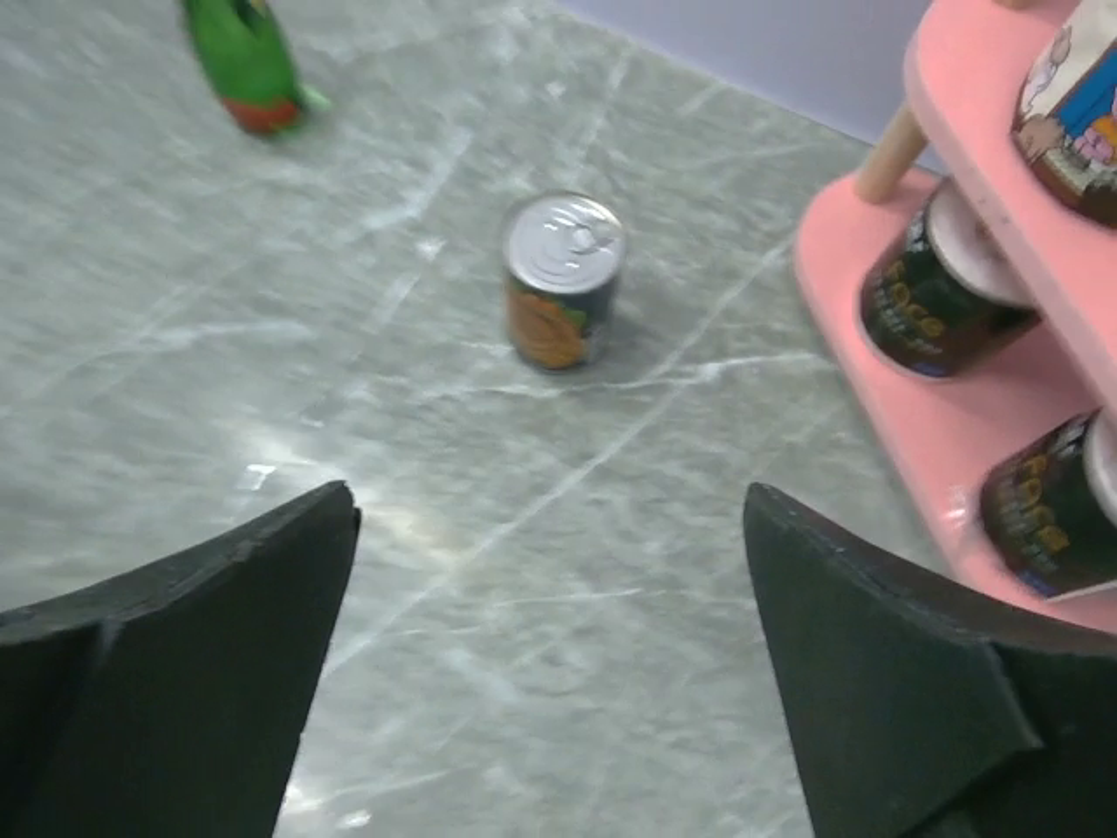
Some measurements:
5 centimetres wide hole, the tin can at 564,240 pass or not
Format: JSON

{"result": false}

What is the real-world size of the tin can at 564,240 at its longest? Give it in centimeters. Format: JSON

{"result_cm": 12.0}

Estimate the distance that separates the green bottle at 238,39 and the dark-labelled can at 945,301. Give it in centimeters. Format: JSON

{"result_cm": 50.5}

